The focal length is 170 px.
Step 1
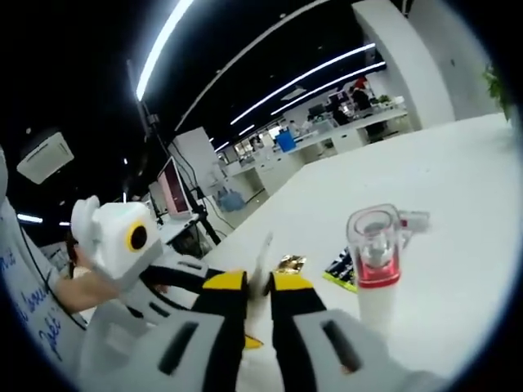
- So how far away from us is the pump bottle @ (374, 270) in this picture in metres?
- The z-distance from the camera to the pump bottle @ (374, 270) is 0.09 m.
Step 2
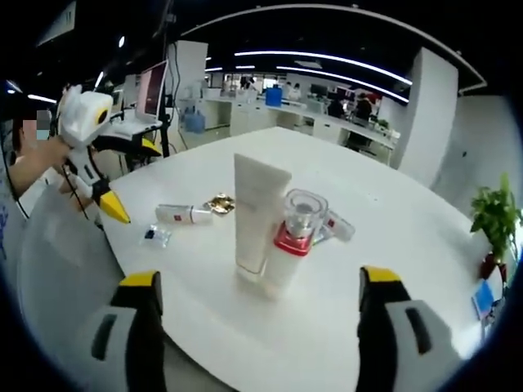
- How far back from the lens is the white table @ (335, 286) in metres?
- Seen from the camera, the white table @ (335, 286) lies at a depth of 0.24 m.
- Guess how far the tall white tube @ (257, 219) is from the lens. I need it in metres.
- The camera sees the tall white tube @ (257, 219) at a depth of 0.17 m.
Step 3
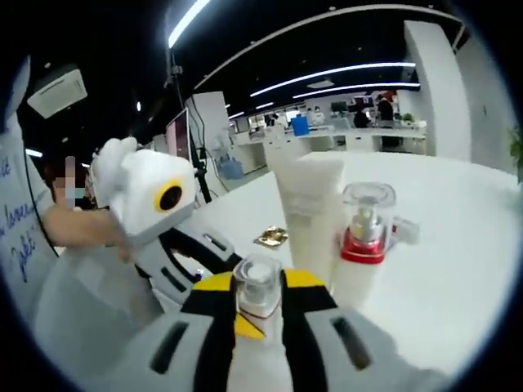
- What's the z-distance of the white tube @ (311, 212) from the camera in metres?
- From where the picture was taken, the white tube @ (311, 212) is about 0.13 m away.
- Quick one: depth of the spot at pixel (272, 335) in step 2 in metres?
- Looking through the camera, the spot at pixel (272, 335) in step 2 is about 0.17 m away.
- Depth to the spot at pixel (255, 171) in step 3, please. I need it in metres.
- The estimated depth of the spot at pixel (255, 171) in step 3 from the camera is 3.94 m.
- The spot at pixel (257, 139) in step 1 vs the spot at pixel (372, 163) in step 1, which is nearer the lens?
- Comparing how far the spot at pixel (257, 139) in step 1 and the spot at pixel (372, 163) in step 1 are from the camera, the nearer is the spot at pixel (372, 163) in step 1.
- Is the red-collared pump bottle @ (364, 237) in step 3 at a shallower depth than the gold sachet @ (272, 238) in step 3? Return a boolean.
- true
